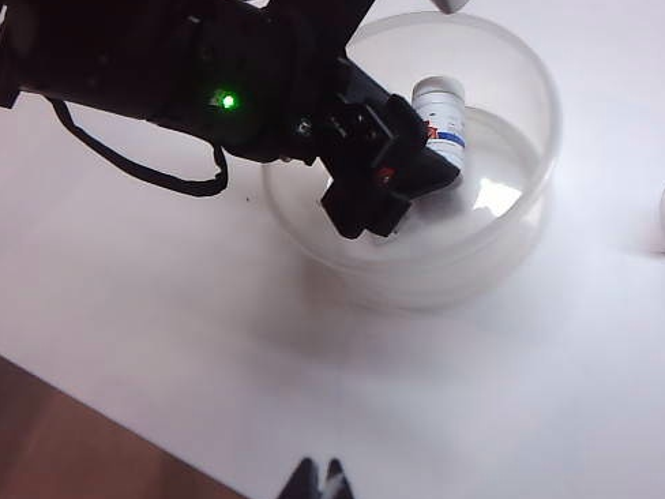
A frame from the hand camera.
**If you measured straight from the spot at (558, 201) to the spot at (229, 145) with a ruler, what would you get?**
19.4 cm

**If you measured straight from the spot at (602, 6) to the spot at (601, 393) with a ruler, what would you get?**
24.7 cm

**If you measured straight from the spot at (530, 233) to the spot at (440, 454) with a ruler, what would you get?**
12.8 cm

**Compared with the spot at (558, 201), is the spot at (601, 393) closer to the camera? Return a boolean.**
True

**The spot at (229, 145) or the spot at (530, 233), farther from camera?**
The spot at (530, 233)

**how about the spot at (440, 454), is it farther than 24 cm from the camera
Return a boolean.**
True

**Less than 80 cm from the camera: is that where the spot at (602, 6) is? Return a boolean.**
True

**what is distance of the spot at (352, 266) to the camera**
36.5 cm

